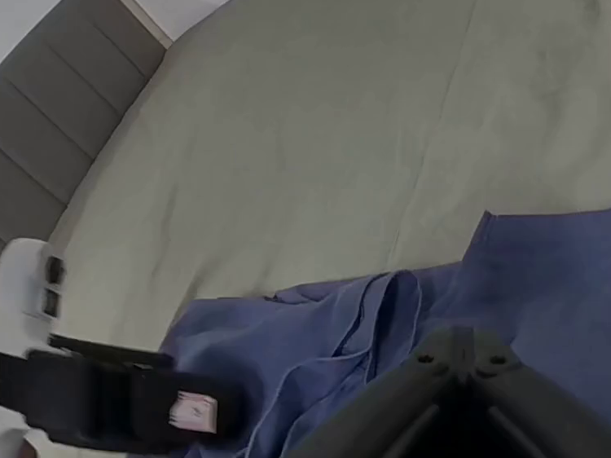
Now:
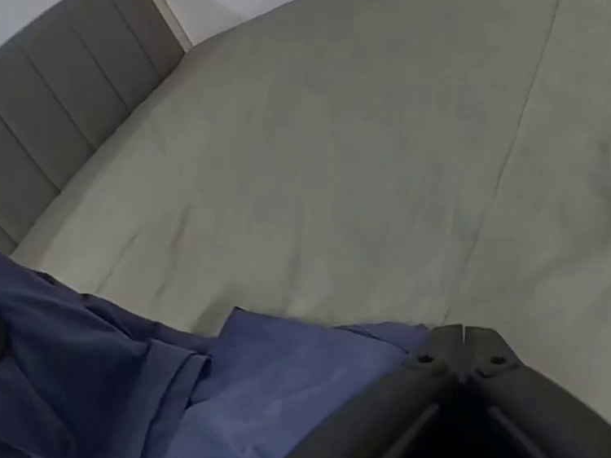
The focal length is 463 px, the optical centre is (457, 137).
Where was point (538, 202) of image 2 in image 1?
[480, 118]
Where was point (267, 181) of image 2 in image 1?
[241, 149]
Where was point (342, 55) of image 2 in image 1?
[303, 18]
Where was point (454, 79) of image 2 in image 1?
[403, 18]
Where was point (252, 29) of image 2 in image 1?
[223, 13]
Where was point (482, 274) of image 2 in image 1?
[429, 195]
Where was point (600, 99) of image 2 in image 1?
[539, 9]
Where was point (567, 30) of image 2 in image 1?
out of view
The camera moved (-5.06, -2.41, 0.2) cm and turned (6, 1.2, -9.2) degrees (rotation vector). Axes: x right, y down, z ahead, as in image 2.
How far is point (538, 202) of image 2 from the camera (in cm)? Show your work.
Match in image 1: (480, 118)
Lens distortion: small
With the camera's turn undone = (480, 118) rotated by (-6, -1.2, 9.2) degrees = (469, 169)
Disparity in x = 469 − 538 = -69 px
Pixels from centre = 469 − 457 = 12 px
Depth = (focal length × move right − pixels from centre × move ahead) ÷ disparity = (463 × (-5.06) − 12 × 0.2) ÷ (-69) = (-2342.78 − 2.4) ÷ (-69) = -2345.18 ÷ (-69) = 34.0 cm
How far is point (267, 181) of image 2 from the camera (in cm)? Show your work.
Match in image 1: (241, 149)
Lens distortion: too large to triangulate
Estimated depth ≈ 48.7 cm
